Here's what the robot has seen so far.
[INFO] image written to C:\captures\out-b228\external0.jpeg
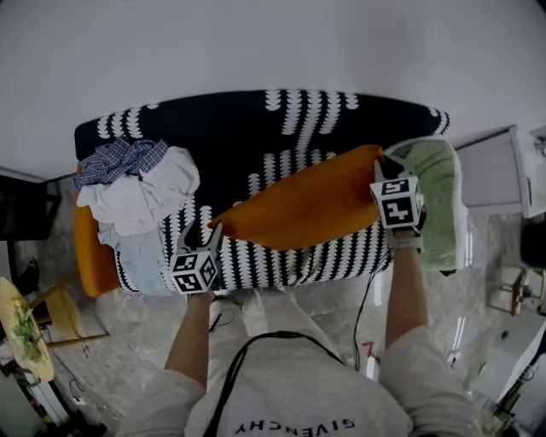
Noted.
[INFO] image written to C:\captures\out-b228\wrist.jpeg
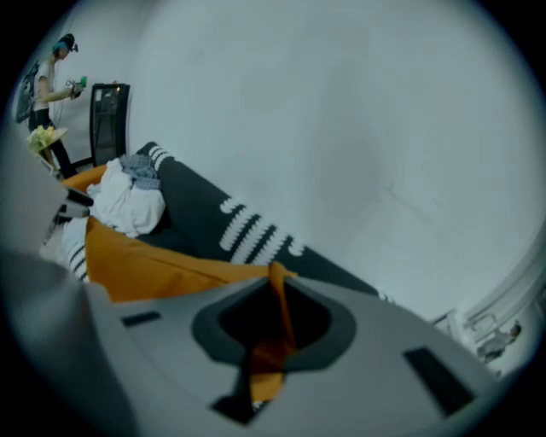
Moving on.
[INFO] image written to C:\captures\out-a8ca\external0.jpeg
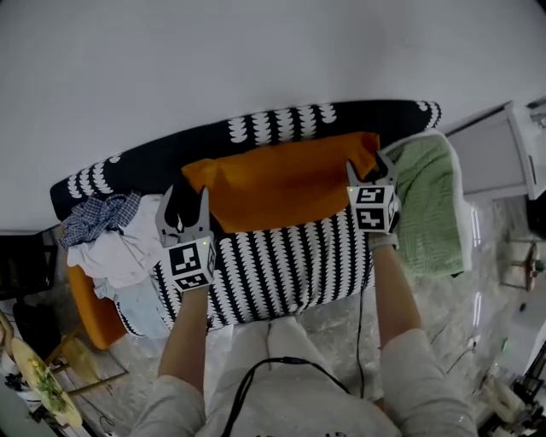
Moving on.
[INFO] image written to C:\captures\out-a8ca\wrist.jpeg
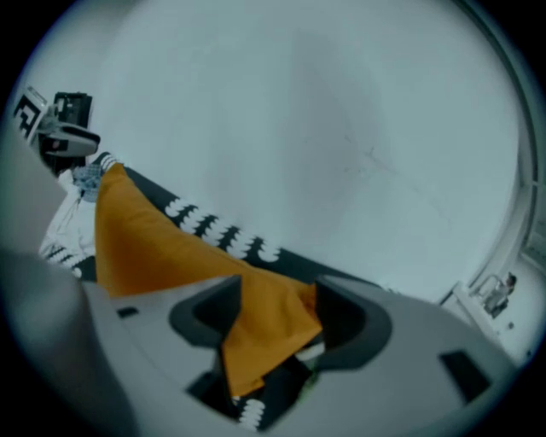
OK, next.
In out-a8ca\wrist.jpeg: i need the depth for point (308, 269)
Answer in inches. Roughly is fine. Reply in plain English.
The estimated depth of point (308, 269) from the camera is 12 inches.
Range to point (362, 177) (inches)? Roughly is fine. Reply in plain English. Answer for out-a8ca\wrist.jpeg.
The scene depth at point (362, 177) is 10 inches.
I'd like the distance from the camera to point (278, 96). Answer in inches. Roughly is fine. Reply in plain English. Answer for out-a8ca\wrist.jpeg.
Seen from the camera, point (278, 96) lies at a depth of 9 inches.
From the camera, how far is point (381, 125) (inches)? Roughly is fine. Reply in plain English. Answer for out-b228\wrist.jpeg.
The camera sees point (381, 125) at a depth of 9 inches.
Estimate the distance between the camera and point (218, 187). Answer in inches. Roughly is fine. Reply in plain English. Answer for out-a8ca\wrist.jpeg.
In camera coordinates, point (218, 187) has a depth of 12 inches.
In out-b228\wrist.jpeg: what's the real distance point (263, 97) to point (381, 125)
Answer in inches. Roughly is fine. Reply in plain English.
The Euclidean distance from point (263, 97) to point (381, 125) measures 13 inches.
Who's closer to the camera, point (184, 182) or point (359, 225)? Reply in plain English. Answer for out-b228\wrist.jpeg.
In the comparison between point (184, 182) and point (359, 225), the closer to the camera is point (359, 225).
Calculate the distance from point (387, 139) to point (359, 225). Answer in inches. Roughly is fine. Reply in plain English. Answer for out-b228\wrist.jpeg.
From point (387, 139) to point (359, 225) it is 9 inches.
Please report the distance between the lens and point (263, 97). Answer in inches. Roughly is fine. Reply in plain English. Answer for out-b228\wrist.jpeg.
The z-distance from the camera to point (263, 97) is 12 inches.
